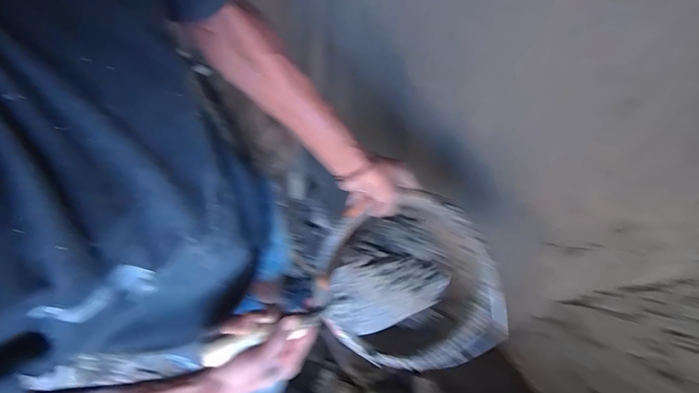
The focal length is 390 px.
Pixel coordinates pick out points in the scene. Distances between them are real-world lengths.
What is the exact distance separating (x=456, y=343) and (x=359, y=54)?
0.615 meters

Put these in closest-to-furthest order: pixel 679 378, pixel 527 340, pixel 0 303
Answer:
pixel 0 303 < pixel 679 378 < pixel 527 340

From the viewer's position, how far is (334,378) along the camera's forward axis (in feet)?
3.816

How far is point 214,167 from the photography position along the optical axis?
398 millimetres

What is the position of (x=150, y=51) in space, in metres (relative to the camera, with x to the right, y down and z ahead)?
(-0.135, -0.098, 0.262)

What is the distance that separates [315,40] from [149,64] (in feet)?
2.147

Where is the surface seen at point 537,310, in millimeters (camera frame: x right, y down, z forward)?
(358, 217, 736)

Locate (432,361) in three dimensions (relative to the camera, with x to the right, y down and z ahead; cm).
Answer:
(12.0, 23.9, 55.9)

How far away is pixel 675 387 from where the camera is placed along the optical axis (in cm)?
51.6

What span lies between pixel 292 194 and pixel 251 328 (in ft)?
3.034

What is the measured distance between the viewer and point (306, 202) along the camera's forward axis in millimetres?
1335

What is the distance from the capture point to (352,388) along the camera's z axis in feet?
3.735

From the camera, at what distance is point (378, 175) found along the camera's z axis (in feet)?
1.580

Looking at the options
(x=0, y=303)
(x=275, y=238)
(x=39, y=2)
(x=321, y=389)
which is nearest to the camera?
(x=39, y=2)

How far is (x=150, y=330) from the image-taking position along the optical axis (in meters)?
0.440

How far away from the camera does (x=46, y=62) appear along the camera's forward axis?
7.55 inches

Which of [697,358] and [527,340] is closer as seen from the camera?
[697,358]

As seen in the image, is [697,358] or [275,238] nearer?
[697,358]

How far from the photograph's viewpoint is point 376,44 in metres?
0.819

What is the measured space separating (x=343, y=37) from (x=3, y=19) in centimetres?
73.0

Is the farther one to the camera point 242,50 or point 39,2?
point 242,50

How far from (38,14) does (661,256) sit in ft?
1.897

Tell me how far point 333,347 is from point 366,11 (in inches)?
37.06
